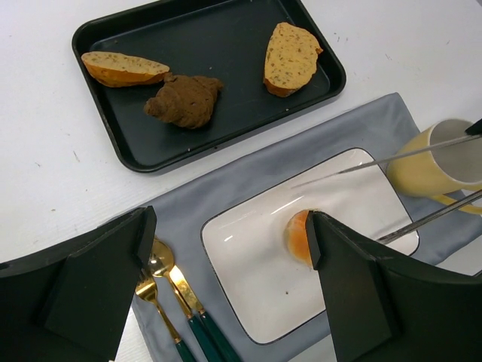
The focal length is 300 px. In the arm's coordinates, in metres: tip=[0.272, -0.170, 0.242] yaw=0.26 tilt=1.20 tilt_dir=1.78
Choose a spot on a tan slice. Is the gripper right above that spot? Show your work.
Tan slice: at (294, 48)
Where the gripper would land: (214, 251)
Error right in the image ≈ 0.106 m
Error up in the image ≈ 0.291 m
Image right, in the arm's axes = (cos(yaw), sin(yaw)) = (cos(0.26), sin(0.26)) = (0.966, 0.257)
Image up, in the arm's axes = (-sin(yaw), cos(yaw)) = (-0.257, 0.966)
Move = error right × image right + error up × image up = 0.106 × (0.966, 0.257) + 0.291 × (-0.257, 0.966) = (0.028, 0.308) m
Goal = tip + move = (0.272, -0.170) + (0.028, 0.308) = (0.300, 0.138) m
Distance to move = √(0.028² + 0.308²) = 0.309 m
Lined up (within 0.02 m)? 0.309 ≥ 0.02, so no
